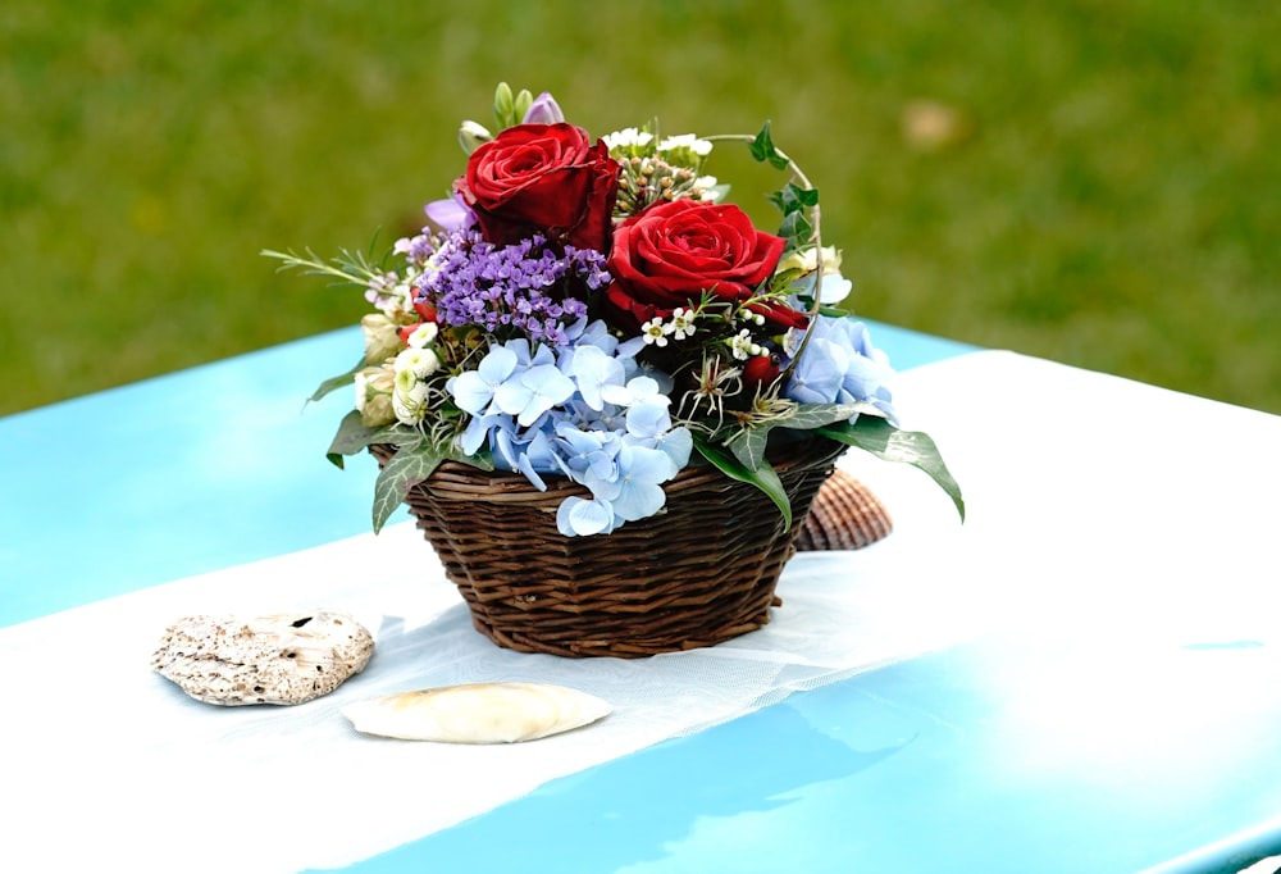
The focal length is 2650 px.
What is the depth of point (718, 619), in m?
1.008
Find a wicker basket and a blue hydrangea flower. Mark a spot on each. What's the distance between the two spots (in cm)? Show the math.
Wicker basket: pixel (621, 567), depth: about 96.7 cm
Blue hydrangea flower: pixel (577, 423), depth: about 94.2 cm
Gap across the image: about 5.4 cm
Depth gap = 96.7 - 94.2 = 2.5 cm
Total distance = sqrt(gap across the image^2 + depth gap^2) = sqrt(5.4^2 + 2.5^2) = 6.0 cm
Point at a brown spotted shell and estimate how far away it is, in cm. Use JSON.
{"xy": [843, 517], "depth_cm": 110.5}
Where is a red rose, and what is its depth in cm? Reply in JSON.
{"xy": [692, 262], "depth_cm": 93.9}
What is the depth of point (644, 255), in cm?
93.9
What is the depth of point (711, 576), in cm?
98.4
